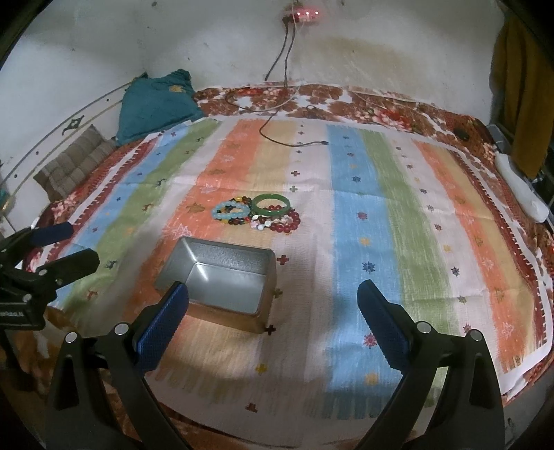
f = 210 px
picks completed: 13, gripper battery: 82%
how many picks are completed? 13 picks
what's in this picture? A bed with a striped, patterned cover holding an open metal bin and a small pile of beaded jewelry, with black gripper parts at the near edge.
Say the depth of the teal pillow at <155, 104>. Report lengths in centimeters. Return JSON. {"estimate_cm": 74.2}
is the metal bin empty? Yes, looks empty.
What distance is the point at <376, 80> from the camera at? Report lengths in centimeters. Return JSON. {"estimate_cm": 78.6}
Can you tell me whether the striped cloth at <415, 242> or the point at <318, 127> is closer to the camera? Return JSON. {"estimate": "striped cloth at <415, 242>"}
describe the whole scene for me A gripper is facing a bed covered with a multicolored striped spread that has a floral border. An open silver bin sits on it with some bracelets or beads just behind, and a couple of cushions lie along the left side. A dark cable hangs down the pale wall at the back and ends on the bed.
